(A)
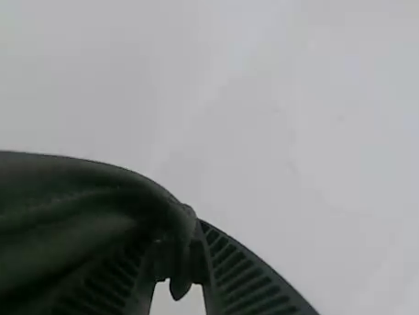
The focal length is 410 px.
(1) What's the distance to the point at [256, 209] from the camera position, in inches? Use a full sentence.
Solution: The camera is separated from the point at [256, 209] by 13.3 inches.
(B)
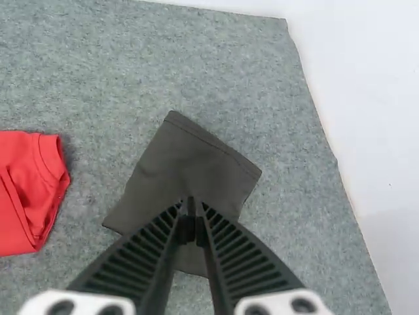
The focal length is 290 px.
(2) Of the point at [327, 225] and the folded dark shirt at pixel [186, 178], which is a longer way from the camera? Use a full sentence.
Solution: Between the point at [327, 225] and the folded dark shirt at pixel [186, 178], the greater distance from the camera belongs to the point at [327, 225].
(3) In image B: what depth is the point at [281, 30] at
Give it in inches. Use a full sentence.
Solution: The depth of the point at [281, 30] is 22.4 inches.
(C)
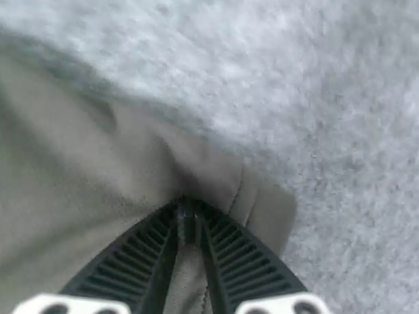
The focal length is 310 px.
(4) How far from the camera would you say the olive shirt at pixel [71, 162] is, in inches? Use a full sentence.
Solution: The range from the camera to the olive shirt at pixel [71, 162] is 4.4 inches.
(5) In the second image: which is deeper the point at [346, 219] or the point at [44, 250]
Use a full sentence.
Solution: Of the point at [346, 219] and the point at [44, 250], the camera is farther from the point at [346, 219].
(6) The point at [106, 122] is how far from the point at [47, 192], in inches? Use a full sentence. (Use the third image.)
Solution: From the point at [47, 192] to the point at [106, 122] it is 1.3 inches.
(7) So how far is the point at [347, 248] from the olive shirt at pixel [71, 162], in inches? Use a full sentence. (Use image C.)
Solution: In the real scene, the point at [347, 248] and the olive shirt at pixel [71, 162] are separated by 4.7 inches, point to point.
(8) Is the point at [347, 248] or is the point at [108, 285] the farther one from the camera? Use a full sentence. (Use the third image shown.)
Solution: Of the point at [347, 248] and the point at [108, 285], the more distant from the viewpoint is the point at [347, 248].
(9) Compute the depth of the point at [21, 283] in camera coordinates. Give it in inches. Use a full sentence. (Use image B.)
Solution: Measured from the camera, the point at [21, 283] is 11.5 inches away.
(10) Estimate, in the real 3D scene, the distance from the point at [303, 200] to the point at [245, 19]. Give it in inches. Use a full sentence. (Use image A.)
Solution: The point at [245, 19] lies at a distance from the point at [303, 200] of about 6.1 inches.
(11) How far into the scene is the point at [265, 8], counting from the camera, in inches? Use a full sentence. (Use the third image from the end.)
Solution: The depth at the point at [265, 8] is 13.1 inches.
